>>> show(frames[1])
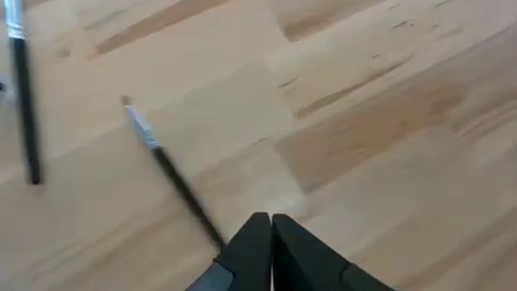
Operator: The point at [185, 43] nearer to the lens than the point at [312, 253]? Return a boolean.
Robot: False
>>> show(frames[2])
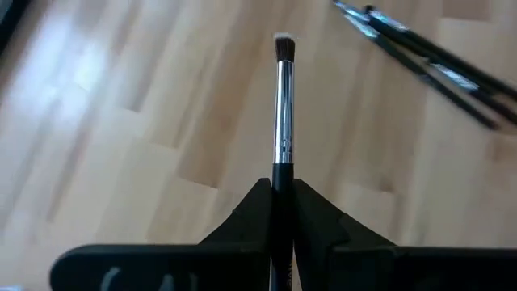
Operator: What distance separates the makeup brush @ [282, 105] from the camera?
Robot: 9.9 centimetres.
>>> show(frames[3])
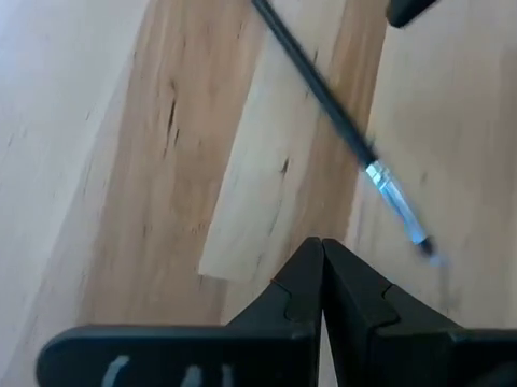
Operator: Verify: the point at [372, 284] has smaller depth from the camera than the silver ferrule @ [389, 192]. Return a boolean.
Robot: True
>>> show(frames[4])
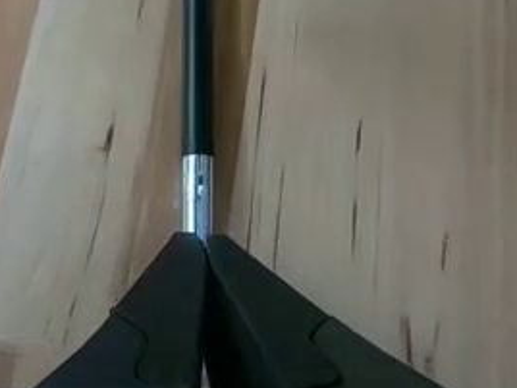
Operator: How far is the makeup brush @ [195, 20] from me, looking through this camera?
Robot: 12.0 centimetres.
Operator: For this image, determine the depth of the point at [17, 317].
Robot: 10.4 centimetres.
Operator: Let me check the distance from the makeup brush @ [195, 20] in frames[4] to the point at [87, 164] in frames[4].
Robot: 3.5 centimetres.
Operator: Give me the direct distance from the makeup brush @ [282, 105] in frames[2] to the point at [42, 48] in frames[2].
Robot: 30.6 centimetres.
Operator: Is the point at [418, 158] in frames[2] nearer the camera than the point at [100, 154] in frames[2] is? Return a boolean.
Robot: True
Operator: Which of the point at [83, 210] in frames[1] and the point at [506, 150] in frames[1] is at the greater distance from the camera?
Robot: The point at [506, 150] in frames[1].
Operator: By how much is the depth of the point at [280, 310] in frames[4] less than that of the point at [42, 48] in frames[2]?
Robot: 19.1 centimetres.
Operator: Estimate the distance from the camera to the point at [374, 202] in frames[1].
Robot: 24.2 centimetres.
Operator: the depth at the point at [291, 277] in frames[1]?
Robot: 8.1 centimetres.
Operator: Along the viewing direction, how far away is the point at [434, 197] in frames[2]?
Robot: 17.3 centimetres.
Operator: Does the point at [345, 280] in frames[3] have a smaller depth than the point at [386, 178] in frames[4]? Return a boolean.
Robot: True
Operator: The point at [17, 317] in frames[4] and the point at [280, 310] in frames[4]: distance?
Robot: 5.1 centimetres.
